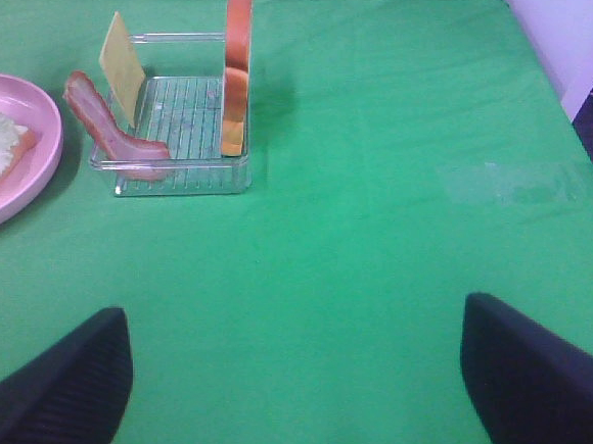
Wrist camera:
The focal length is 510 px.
the spot at [212, 214] distance from viewpoint	17.2 inches
range the spot at [525, 67] to the spot at [484, 178]	7.3 inches
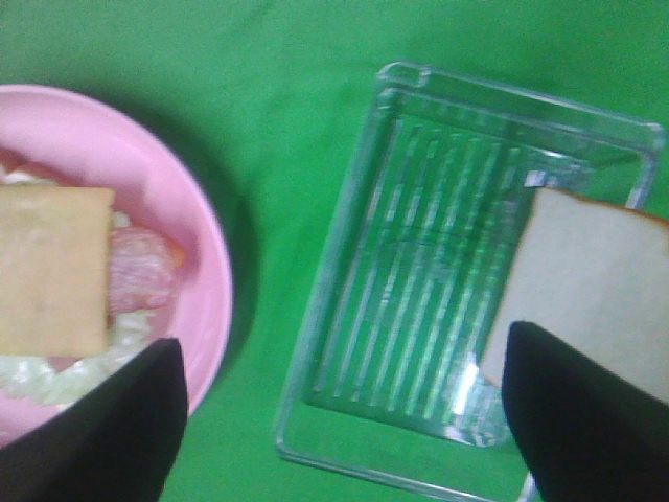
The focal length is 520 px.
the spot at [411, 243] distance from viewpoint	11.7 inches
range the spot at [411, 243] to the spot at [97, 50]	8.0 inches
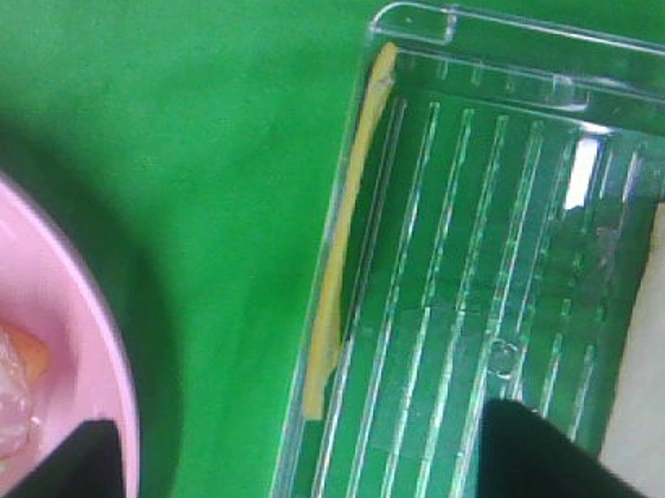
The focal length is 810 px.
the spot at [351, 201] distance from viewpoint	9.8 inches
range the spot at [388, 453] to the spot at [351, 201]	3.3 inches
